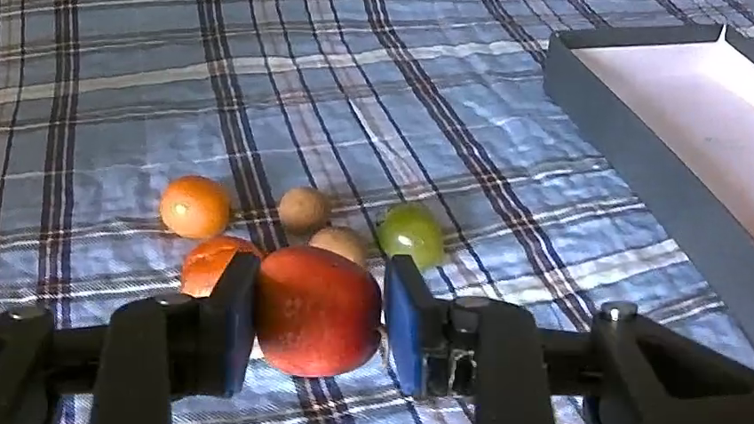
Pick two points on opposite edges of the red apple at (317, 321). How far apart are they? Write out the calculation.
True size ≈ 2.9 cm
Edge pixels: (315, 378), (321, 248)
Apparent size = √((321 − 315)² + (378 − 248)²) = 130 px
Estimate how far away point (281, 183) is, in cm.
35.7
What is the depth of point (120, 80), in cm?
43.5
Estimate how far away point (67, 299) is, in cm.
28.3
